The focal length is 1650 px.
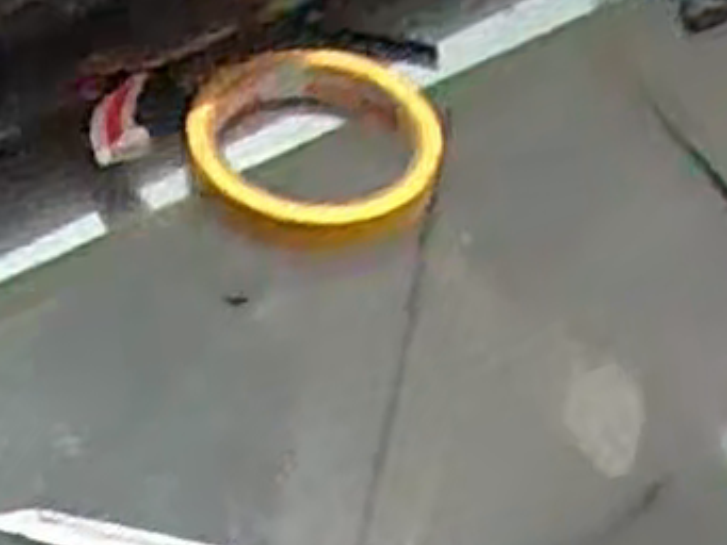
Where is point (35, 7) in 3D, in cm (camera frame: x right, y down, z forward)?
(-11.6, -9.3, 57.9)

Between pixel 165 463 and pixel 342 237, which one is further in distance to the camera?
pixel 342 237

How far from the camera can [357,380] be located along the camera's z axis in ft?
1.910

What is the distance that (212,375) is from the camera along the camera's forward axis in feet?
1.831

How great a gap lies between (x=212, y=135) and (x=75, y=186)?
0.053m

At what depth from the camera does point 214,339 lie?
565 millimetres

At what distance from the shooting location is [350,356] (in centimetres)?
58.0

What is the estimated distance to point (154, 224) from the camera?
0.592m

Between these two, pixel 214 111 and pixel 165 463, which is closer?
pixel 165 463

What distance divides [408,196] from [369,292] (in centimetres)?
3.8

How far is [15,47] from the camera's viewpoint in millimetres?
579

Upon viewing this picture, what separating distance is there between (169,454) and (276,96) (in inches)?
6.40

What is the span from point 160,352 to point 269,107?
4.77 inches

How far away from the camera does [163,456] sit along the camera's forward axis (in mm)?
539

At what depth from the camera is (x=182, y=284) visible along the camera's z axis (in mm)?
575

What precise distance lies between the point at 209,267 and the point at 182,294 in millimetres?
14

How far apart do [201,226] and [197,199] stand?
0.047 ft

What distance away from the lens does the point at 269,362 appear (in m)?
0.564

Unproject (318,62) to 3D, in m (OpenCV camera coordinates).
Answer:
(-0.018, -0.081, 0.638)

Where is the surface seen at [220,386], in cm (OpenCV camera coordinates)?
(-4.9, 3.9, 55.8)
